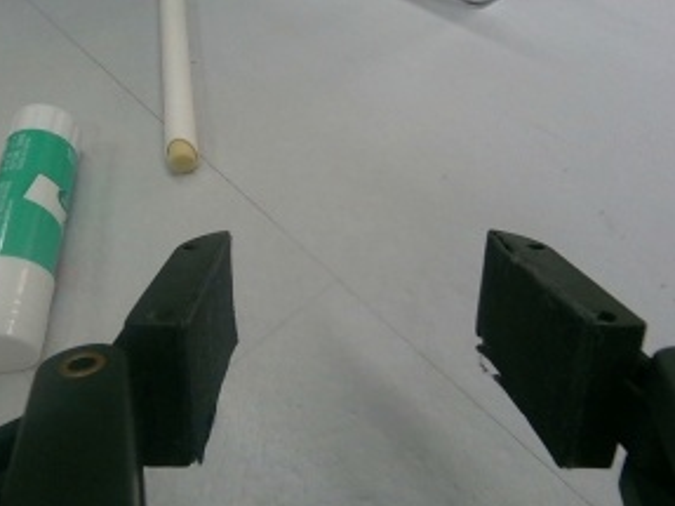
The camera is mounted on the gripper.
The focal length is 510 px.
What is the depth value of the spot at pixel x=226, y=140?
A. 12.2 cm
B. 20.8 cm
B. 20.8 cm

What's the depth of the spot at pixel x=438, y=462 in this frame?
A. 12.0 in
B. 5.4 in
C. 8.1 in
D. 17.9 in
B. 5.4 in

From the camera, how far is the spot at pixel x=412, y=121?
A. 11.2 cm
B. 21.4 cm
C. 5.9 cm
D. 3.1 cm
B. 21.4 cm

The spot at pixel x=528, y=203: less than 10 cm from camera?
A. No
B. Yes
A. No

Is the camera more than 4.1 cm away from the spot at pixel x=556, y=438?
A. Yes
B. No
A. Yes

